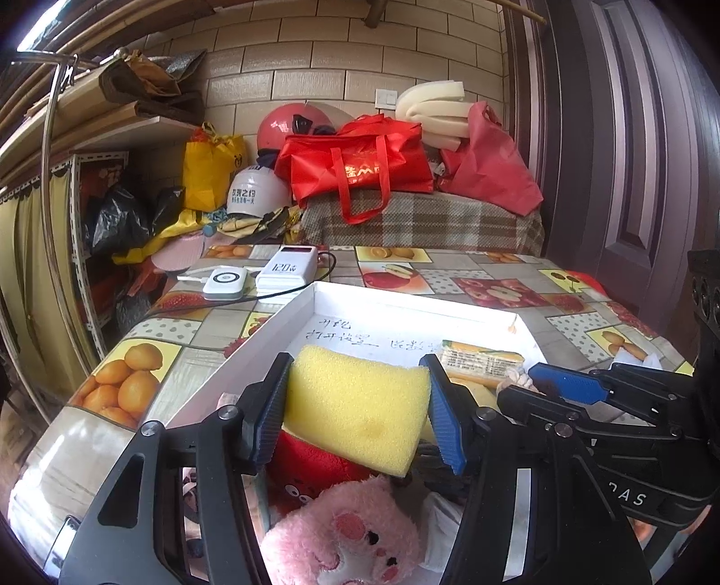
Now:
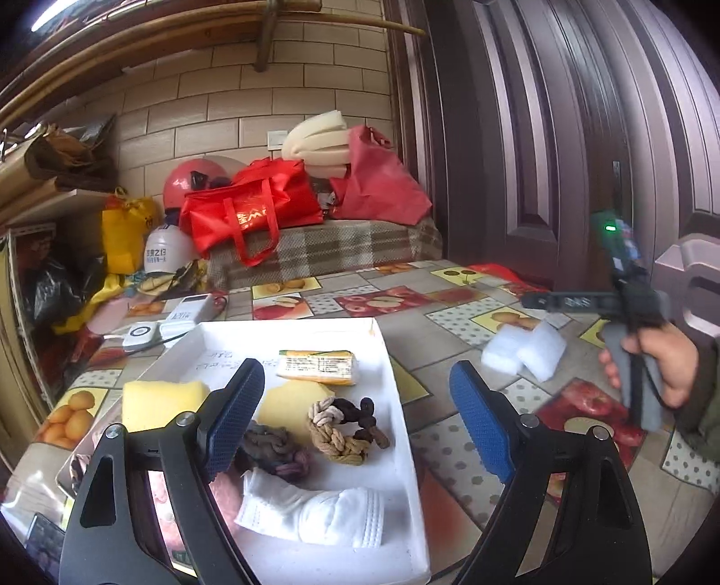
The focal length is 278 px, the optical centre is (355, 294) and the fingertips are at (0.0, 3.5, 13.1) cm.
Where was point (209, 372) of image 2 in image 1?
[324, 344]
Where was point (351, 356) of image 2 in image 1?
[521, 360]
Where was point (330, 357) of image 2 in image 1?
[501, 357]
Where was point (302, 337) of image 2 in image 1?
[434, 320]
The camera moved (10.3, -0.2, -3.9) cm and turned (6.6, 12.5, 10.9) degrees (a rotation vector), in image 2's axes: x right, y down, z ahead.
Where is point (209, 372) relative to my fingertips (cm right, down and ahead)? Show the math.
In image 1: (324, 344)
Lens distortion: too large to triangulate
Depth by eye ≈ 29.7 cm
Right of the camera ≈ -18.0 cm
Down from the camera ≈ 9.5 cm
Offset = (right, down, depth) − fingertips = (-18.0, 9.5, 29.7) − (0.0, 3.5, 13.1) = (-18.0, 6.0, 16.6) cm
Between the fingers? no
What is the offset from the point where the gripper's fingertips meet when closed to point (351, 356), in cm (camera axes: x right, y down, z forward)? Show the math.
In image 1: (521, 360)
Lens distortion: too large to triangulate
Depth by eye ≈ 24.7 cm
Right of the camera = (x − centre x) × depth / focal length = (351 − 355) × 24.7 / 278 = -0.4 cm
Down from the camera = (y − centre y) × depth / focal length = (356 − 294) × 24.7 / 278 = 5.5 cm
Offset = (right, down, depth) − fingertips = (-0.4, 5.5, 24.7) − (0.0, 3.5, 13.1) = (-0.4, 2.0, 11.6) cm
Between the fingers? no
